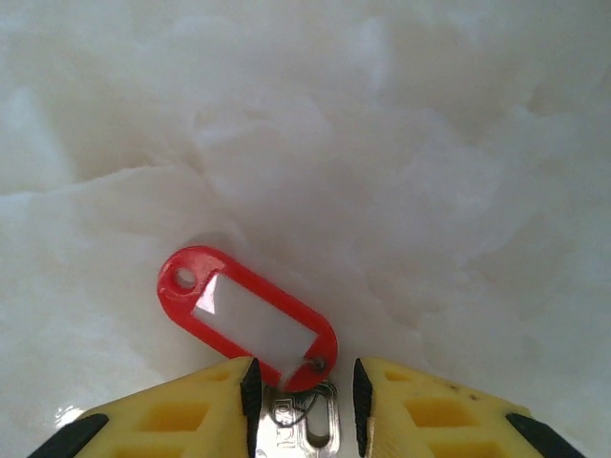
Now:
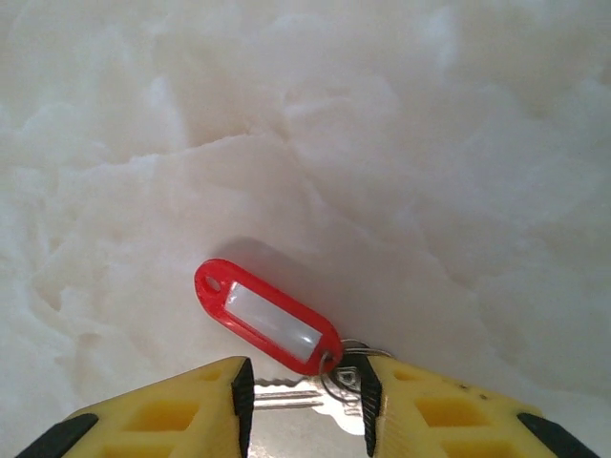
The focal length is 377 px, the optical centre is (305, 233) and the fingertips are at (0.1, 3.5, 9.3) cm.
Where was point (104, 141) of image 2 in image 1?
out of view
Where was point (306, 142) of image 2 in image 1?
[226, 175]
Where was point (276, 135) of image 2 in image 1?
[187, 167]
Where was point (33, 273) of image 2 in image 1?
out of view
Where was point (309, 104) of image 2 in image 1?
[226, 129]
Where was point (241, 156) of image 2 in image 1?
[144, 193]
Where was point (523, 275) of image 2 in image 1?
[463, 310]
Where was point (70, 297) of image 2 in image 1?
out of view
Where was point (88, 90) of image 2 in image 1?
out of view
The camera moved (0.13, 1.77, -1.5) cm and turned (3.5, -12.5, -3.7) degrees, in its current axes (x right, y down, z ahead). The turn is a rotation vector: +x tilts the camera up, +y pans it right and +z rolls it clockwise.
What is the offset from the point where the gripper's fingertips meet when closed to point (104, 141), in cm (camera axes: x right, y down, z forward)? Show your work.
Match in image 1: out of view, so can't triangulate
Depth ~ 12.5 cm
Right of the camera = (x - centre x) * depth / focal length = (104 - 305) * 12.5 / 377 = -6.7 cm
Down from the camera = (y - centre y) * depth / focal length = (141 - 233) * 12.5 / 377 = -3.1 cm
From the fingertips = (right, down, depth) - fingertips = (-6.7, -3.1, 12.5) - (0.1, 3.5, 9.3) = (-6.8, -6.6, 3.2) cm
Would the fingertips close on that exact spot? no
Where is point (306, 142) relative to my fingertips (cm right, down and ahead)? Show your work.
Match in image 1: (226, 175)
Lens distortion: small
Corrected for the turn = (226, 175) rotated by (-3.5, 12.5, 3.7) degrees = (313, 197)
Shift in y = 197 - 142 = 55 px
Pixels from centre = 197 - 233 = -36 px
Depth = (focal length * move down - pixels from centre * move ahead) / shift = (377 * 1.77 - (-36) * (-1.5)) / 55 = (667.29 - 54) / 55 = 613.29 / 55 = 11.2 cm
Right of the camera = (x - centre x) * depth / focal length = (306 - 305) * 11.2 / 377 = 0.0 cm
Down from the camera = (y - centre y) * depth / focal length = (142 - 233) * 11.2 / 377 = -2.7 cm
From the fingertips = (right, down, depth) - fingertips = (0.0, -2.7, 11.2) - (0.1, 3.5, 9.3) = (-0.1, -6.2, 1.9) cm
Would the fingertips close on that exact spot? no
